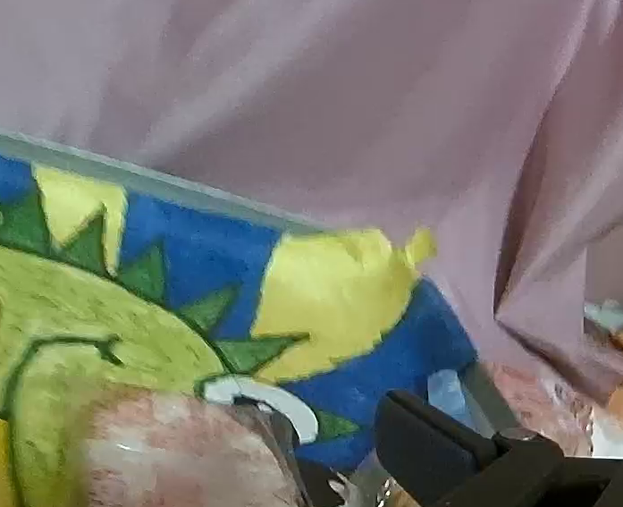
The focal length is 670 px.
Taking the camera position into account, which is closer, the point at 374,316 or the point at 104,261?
the point at 104,261

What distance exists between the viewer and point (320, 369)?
1.087 ft

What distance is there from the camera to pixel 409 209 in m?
0.55

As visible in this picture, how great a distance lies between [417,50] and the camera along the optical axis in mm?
436

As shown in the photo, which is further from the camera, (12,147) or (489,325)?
(489,325)

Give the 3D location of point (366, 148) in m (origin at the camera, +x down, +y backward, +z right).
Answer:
(-0.074, -0.477, 0.040)

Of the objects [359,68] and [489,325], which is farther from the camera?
[489,325]

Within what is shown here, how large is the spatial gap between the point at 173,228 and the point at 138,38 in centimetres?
11.5

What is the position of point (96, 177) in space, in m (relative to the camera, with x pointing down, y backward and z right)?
(-0.042, -0.353, -0.118)

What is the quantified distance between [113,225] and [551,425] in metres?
0.28

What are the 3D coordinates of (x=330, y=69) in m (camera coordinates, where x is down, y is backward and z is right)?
(-0.114, -0.410, 0.014)

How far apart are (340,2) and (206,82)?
94 mm

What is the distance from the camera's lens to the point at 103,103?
37.7 centimetres

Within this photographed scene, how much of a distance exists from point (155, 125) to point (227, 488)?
0.25m

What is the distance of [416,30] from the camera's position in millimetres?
423

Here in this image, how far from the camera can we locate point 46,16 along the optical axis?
34.9 cm

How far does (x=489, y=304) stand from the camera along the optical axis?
0.60 metres

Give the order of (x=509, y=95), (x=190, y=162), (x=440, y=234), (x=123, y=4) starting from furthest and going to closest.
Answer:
(x=440, y=234), (x=509, y=95), (x=190, y=162), (x=123, y=4)

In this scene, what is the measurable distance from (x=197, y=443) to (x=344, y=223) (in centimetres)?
32.3

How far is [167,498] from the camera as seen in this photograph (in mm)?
190

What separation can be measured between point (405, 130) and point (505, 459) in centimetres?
41.2

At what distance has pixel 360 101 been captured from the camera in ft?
1.46

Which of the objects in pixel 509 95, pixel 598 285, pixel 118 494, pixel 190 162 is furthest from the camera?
pixel 598 285
